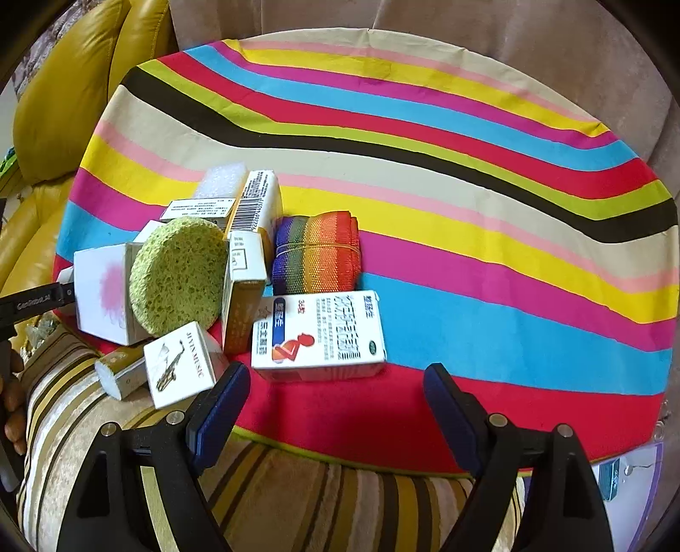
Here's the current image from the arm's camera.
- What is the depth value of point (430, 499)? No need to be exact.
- Roughly 10 centimeters.
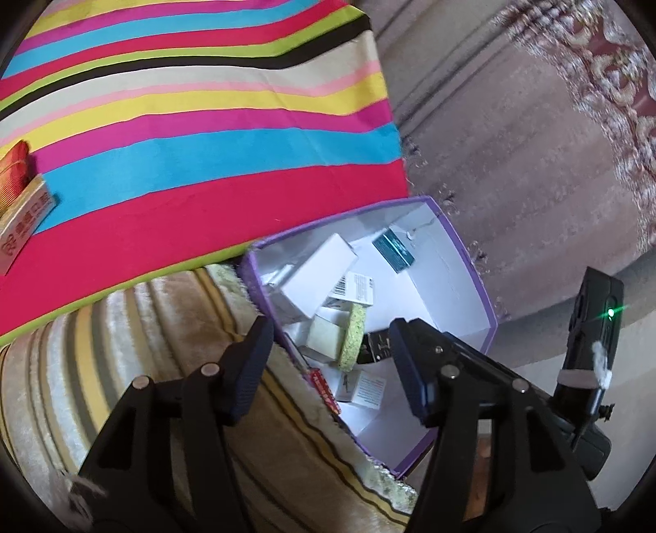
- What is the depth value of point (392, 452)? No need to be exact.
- Roughly 19 centimeters.
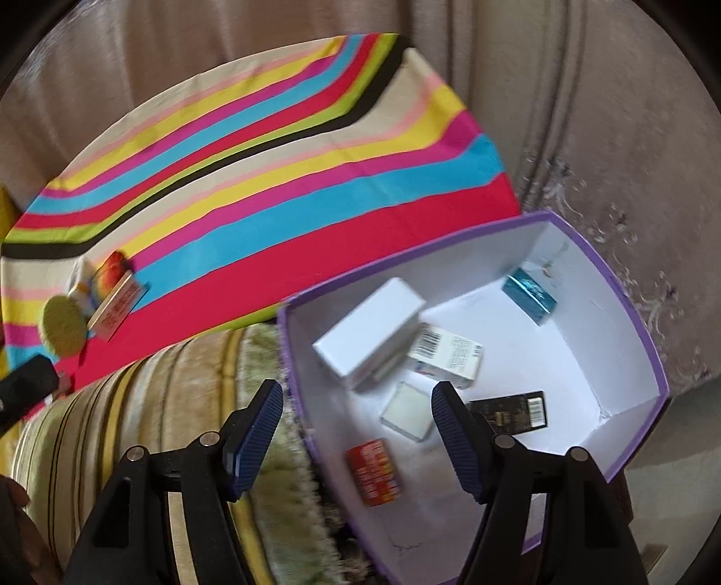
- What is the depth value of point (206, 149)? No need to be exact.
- Roughly 41 centimeters.
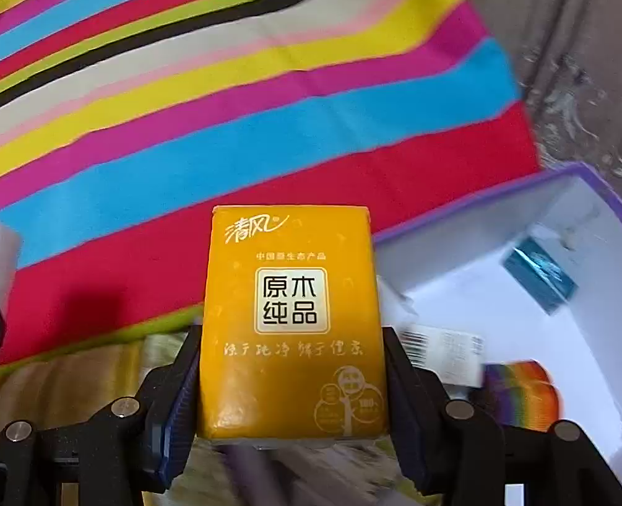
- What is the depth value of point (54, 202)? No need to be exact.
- Roughly 22 centimeters.
